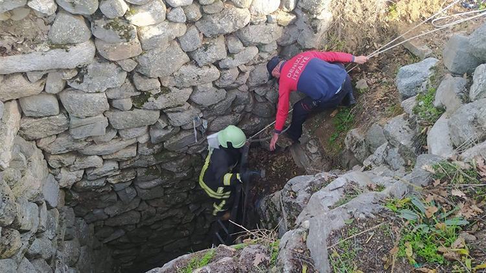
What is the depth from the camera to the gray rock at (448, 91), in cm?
336.2
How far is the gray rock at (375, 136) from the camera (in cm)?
416.0
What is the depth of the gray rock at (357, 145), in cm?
440.2
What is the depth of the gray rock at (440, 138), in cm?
324.0
